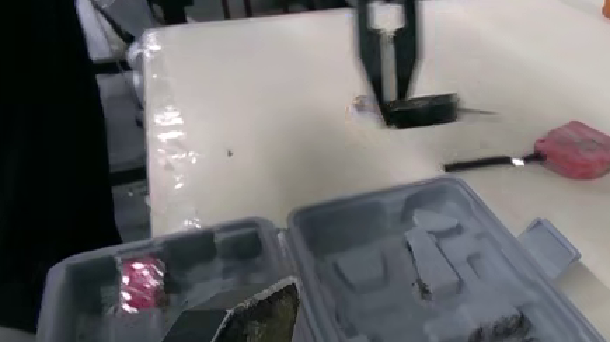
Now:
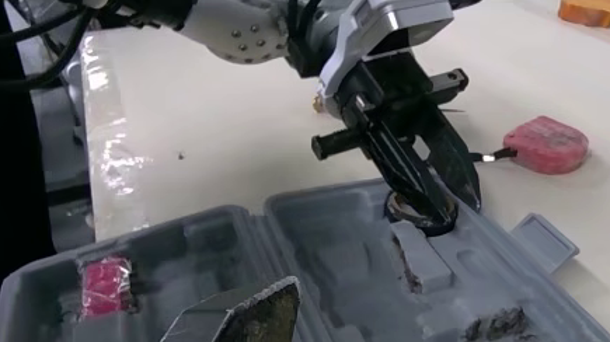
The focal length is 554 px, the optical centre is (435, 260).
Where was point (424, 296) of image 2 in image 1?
[433, 303]
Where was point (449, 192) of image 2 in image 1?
moved
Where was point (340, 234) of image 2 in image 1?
[361, 237]
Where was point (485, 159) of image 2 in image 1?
[515, 163]
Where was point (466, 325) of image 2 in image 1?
[468, 332]
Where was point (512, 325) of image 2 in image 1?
[514, 331]
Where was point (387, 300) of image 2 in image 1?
[400, 303]
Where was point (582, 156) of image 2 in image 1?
out of view
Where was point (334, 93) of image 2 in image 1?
moved
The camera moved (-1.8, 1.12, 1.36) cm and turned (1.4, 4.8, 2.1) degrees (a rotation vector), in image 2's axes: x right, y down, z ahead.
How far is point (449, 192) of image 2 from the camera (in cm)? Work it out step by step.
In image 1: it moved, so can't triangulate
Depth by eye: about 32.7 cm
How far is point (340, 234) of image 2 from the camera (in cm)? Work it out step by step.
In image 1: (361, 237)
Lens distortion: small
Without the rotation = (361, 237) rotated by (-1.4, -4.8, -2.1) degrees = (313, 254)
Parallax in x = 313 - 340 = -27 px
Pixels from centre = 313 - 435 = -122 px
Depth = (focal length * move right - pixels from centre * move ahead) / parallax = (554 * (-1.8) - (-122) * 1.36) / (-27) = (-997.2 - (-165.92)) / (-27) = -831.28 / (-27) = 30.8 cm
